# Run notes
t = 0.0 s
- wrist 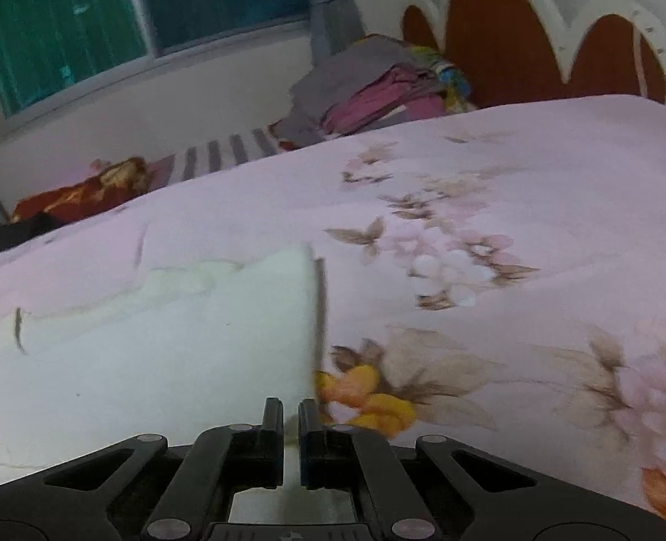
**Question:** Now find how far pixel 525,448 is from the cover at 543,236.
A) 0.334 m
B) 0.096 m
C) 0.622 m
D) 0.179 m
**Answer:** D) 0.179 m

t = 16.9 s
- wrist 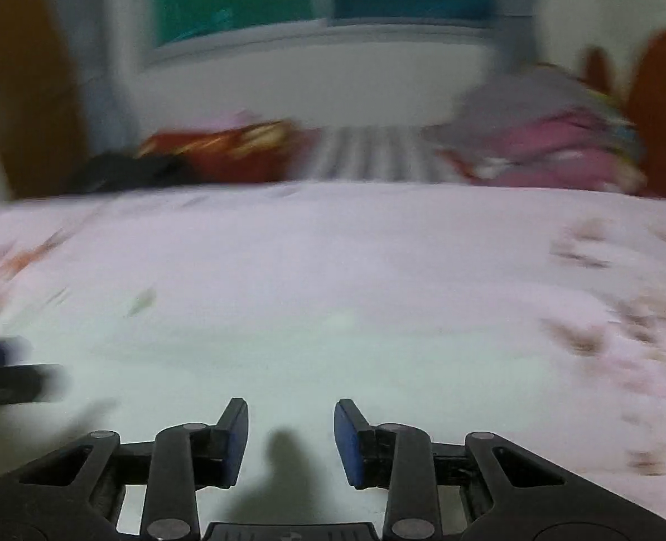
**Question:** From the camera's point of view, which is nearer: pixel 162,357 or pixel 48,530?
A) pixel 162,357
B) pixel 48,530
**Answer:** B) pixel 48,530

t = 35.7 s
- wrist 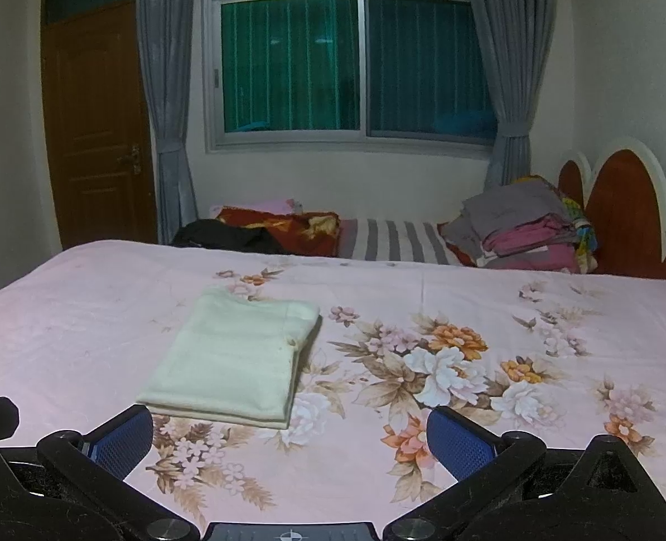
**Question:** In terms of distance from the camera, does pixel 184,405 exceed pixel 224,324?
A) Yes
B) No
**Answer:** B) No

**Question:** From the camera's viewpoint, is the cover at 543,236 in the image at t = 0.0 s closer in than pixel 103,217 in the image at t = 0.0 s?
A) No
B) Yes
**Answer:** B) Yes

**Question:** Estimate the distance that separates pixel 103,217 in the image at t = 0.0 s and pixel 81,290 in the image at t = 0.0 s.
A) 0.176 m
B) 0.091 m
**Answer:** A) 0.176 m

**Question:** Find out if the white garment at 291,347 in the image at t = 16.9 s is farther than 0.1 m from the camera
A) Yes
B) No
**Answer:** A) Yes

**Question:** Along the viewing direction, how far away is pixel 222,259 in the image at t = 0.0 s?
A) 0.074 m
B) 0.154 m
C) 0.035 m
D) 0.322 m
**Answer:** D) 0.322 m

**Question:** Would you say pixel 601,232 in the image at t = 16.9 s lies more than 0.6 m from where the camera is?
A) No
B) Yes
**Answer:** A) No

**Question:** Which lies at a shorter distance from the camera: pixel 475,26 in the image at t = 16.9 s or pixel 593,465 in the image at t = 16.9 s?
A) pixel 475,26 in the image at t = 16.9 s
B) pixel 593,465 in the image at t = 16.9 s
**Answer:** B) pixel 593,465 in the image at t = 16.9 s

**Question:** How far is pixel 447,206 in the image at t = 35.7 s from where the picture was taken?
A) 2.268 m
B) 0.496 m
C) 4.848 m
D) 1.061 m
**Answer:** A) 2.268 m

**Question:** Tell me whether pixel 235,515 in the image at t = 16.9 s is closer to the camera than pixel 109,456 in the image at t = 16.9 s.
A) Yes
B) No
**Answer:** B) No

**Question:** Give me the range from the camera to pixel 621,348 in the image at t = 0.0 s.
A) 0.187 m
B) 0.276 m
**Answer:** A) 0.187 m

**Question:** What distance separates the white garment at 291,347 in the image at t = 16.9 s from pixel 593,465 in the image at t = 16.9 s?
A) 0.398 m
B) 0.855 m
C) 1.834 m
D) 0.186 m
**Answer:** D) 0.186 m

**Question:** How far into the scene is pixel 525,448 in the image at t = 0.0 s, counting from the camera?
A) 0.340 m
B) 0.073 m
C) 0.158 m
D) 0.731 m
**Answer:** C) 0.158 m

